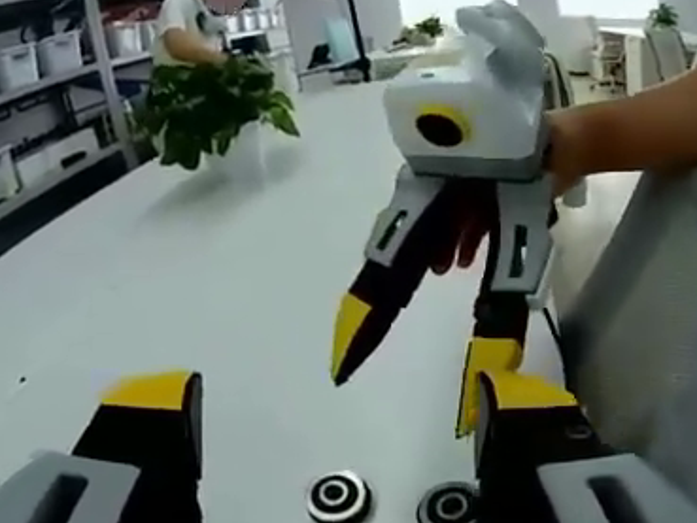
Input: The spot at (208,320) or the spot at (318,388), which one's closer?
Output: the spot at (318,388)
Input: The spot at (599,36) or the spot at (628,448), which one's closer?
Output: the spot at (628,448)
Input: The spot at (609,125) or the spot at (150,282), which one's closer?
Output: the spot at (609,125)
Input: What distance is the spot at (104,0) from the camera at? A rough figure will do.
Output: 82 inches
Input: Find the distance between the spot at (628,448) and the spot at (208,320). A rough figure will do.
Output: 17 inches
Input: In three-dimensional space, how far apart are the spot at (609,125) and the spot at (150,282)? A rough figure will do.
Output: 23 inches
